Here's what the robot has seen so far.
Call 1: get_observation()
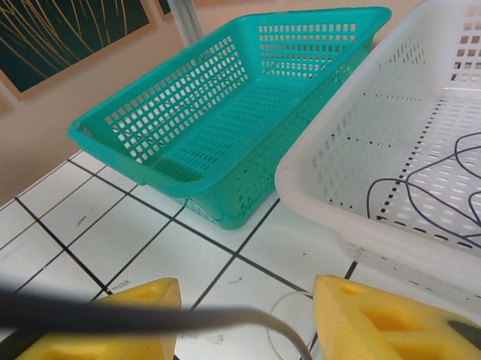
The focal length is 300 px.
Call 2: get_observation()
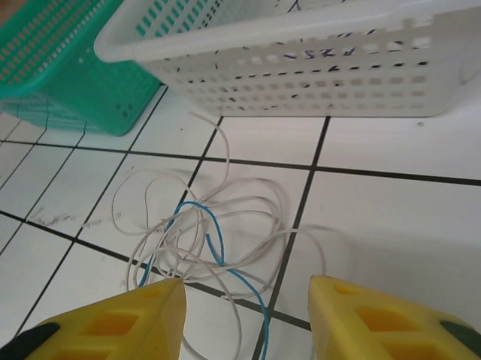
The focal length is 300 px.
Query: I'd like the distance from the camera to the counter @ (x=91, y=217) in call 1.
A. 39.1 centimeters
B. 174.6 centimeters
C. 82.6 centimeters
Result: A
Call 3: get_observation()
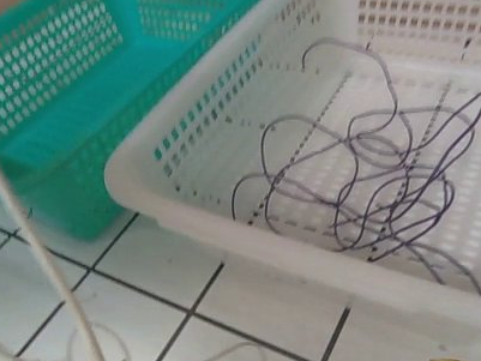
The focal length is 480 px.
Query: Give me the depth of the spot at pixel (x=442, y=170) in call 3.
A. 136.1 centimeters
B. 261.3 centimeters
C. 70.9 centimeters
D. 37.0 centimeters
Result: D
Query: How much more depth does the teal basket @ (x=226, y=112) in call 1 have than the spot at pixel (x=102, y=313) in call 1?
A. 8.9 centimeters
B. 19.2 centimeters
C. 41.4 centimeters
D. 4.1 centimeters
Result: C
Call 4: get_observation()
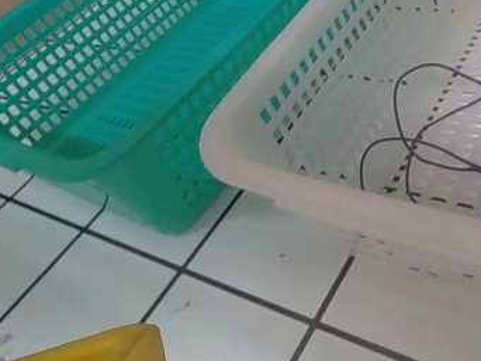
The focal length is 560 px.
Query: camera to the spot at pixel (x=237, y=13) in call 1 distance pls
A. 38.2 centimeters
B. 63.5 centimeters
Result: B
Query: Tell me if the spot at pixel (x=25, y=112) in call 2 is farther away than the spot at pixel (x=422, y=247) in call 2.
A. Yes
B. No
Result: A
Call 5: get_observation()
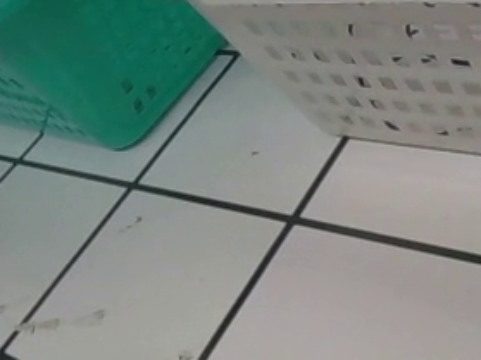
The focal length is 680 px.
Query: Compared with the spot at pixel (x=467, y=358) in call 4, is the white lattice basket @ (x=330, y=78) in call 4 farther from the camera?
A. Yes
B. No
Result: A
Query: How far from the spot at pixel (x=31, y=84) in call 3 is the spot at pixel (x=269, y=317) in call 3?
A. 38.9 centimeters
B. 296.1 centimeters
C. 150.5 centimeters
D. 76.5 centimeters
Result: A
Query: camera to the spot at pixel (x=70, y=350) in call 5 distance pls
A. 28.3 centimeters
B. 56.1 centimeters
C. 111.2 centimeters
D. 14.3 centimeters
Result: A
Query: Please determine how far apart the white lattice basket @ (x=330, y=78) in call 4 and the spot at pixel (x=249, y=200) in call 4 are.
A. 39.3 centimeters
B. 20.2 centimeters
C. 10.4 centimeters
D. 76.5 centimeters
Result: C
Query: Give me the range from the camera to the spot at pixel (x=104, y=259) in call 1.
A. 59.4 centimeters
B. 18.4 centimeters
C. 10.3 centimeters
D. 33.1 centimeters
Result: D
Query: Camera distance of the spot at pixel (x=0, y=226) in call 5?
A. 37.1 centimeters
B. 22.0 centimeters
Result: A
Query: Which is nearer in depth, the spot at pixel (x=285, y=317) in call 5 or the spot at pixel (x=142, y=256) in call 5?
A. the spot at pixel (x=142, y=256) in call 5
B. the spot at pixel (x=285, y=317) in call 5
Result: B
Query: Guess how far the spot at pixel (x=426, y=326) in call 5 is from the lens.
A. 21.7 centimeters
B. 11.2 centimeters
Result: A
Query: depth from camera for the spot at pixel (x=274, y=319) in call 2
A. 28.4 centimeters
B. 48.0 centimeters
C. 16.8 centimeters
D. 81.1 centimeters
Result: C
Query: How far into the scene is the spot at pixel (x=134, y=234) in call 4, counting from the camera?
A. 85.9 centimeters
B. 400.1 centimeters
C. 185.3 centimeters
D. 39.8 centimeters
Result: D
